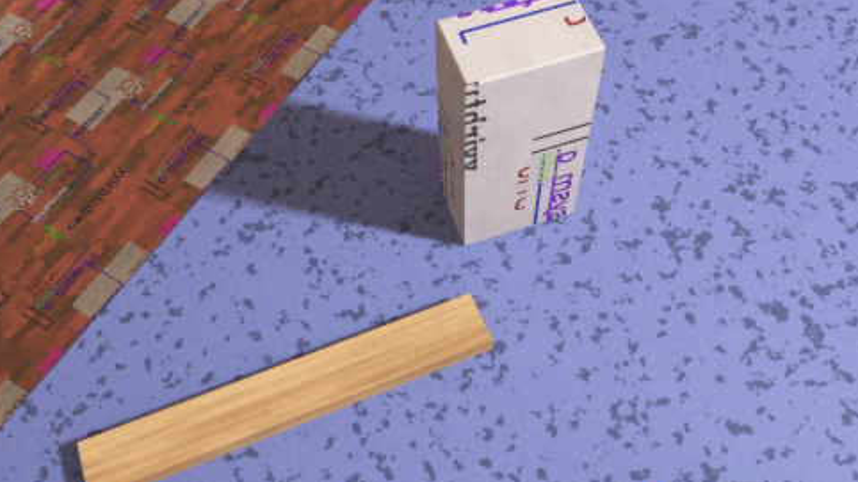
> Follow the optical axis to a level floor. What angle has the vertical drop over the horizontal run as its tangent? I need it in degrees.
60
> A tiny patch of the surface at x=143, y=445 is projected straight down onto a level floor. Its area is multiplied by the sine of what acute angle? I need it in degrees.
90
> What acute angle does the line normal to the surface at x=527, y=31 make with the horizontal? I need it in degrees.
90
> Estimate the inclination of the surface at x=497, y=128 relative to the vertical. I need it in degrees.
0
